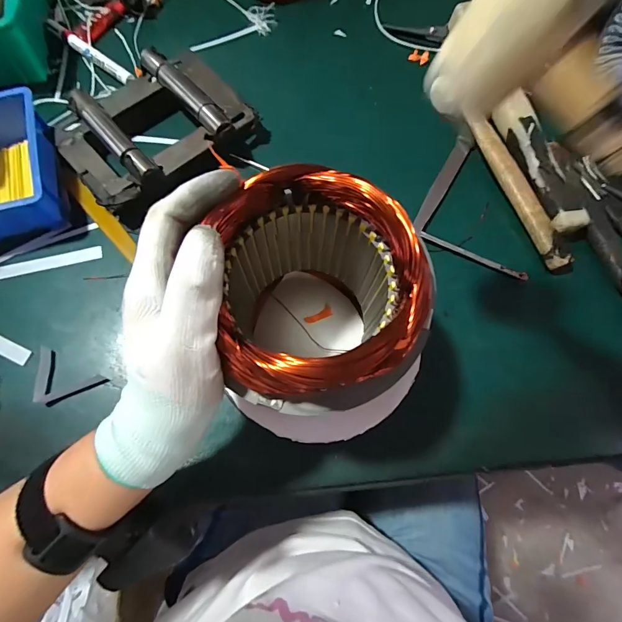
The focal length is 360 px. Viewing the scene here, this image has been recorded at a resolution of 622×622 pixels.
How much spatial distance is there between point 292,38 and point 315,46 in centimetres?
3.4

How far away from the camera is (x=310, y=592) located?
0.28 metres

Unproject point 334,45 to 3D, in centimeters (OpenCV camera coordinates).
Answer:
(3.2, -36.8, 50.4)

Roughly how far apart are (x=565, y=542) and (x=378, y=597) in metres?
1.09

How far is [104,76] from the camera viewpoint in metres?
0.47

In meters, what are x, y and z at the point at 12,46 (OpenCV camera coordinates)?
(-0.344, -0.305, 0.420)

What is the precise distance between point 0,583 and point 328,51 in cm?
62.0

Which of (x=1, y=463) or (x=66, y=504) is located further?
(x=1, y=463)

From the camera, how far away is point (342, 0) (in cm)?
53.2

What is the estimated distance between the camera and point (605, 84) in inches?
18.59

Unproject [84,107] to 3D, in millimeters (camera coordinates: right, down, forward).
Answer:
(-242, -218, 389)

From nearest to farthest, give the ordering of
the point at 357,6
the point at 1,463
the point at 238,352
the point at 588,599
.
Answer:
the point at 238,352
the point at 1,463
the point at 357,6
the point at 588,599

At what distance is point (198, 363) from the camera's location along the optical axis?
0.18 meters

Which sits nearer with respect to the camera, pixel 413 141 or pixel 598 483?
pixel 413 141

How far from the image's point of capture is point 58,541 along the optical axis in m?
0.21

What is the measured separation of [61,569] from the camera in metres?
0.21

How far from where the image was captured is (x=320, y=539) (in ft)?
1.25

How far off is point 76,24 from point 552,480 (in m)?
1.49

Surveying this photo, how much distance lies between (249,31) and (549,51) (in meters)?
0.48

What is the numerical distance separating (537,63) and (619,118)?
0.04 meters

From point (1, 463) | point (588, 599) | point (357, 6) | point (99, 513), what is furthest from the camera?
point (588, 599)

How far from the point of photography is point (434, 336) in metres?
0.37

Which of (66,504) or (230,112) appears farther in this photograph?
(230,112)
